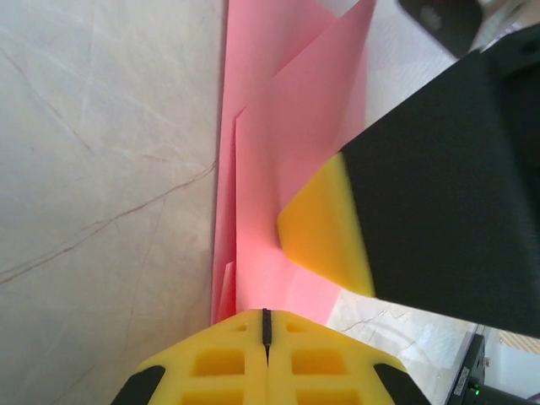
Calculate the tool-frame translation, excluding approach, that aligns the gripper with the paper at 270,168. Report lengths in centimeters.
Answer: right: 0.1, then up: 3.4
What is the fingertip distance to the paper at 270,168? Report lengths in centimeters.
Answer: 5.1
